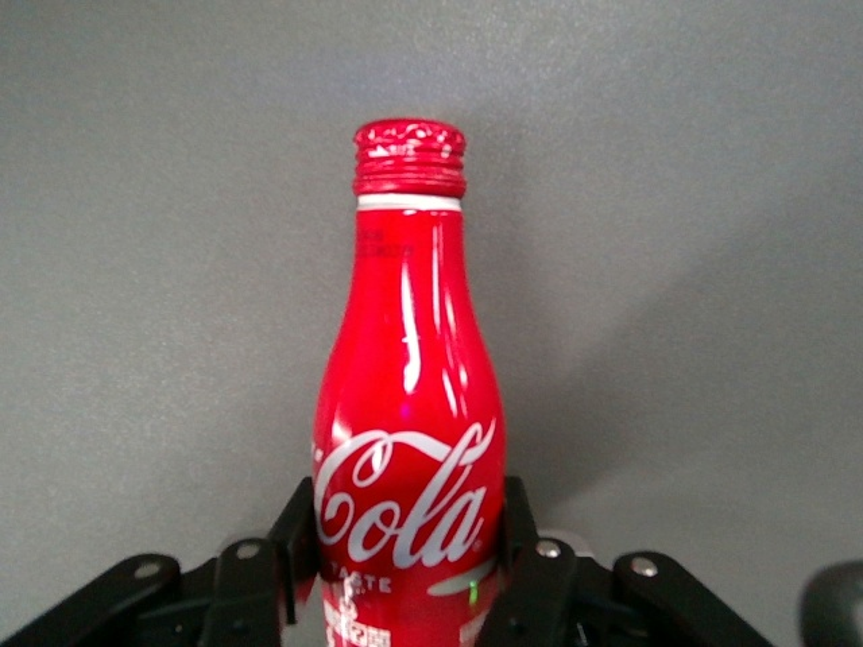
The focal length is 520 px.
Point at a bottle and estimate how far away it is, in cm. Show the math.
Position in the image: (409, 444)
Endpoints: (322, 382), (495, 382)
Apparent size = 495 − 322 = 173 px
Actual size ≈ 4.2 cm
Depth = focal length × actual size / apparent size = 520 × 4.2 / 173 = 12.6 cm
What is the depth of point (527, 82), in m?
0.151
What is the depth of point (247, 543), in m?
0.109
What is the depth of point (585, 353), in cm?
16.1
